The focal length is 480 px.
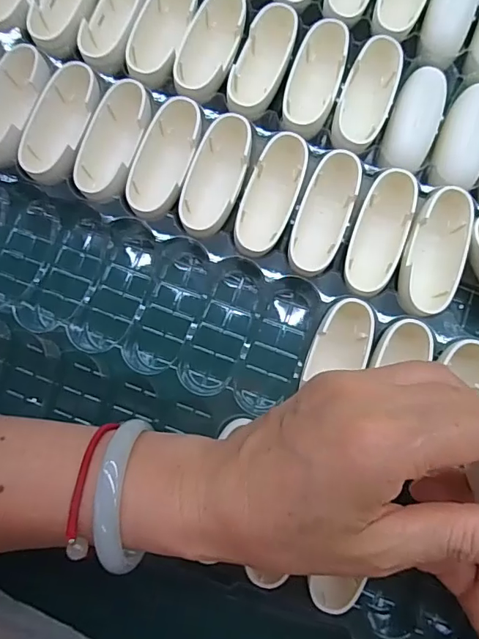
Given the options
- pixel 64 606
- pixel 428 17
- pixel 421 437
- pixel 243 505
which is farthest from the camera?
pixel 428 17

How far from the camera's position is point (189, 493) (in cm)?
18.0

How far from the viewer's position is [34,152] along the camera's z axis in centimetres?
26.9

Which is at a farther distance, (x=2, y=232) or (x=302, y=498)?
(x=2, y=232)

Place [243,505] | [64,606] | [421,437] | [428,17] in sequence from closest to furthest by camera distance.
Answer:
[421,437], [243,505], [64,606], [428,17]

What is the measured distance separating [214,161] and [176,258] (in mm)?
61

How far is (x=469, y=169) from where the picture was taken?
0.262 metres

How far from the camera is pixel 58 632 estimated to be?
0.831 ft

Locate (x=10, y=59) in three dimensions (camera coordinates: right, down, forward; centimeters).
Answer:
(-13.1, -14.9, 27.6)

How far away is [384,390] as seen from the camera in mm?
174

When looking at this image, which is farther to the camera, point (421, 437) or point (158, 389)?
point (158, 389)

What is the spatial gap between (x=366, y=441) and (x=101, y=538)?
10.7 cm

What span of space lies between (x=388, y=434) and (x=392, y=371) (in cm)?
4.7

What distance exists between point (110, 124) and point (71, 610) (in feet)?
0.875

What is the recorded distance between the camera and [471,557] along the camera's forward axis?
0.158m

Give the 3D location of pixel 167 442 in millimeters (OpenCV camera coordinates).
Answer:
(-30, 51, 202)

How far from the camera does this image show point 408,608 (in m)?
0.245

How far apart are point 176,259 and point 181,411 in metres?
0.087

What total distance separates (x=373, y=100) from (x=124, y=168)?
15.3 centimetres

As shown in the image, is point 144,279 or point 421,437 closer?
point 421,437

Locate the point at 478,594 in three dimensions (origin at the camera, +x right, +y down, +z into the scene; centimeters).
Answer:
(10.8, 12.4, 21.7)

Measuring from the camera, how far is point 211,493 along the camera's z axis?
17.7cm

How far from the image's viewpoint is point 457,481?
0.202 meters
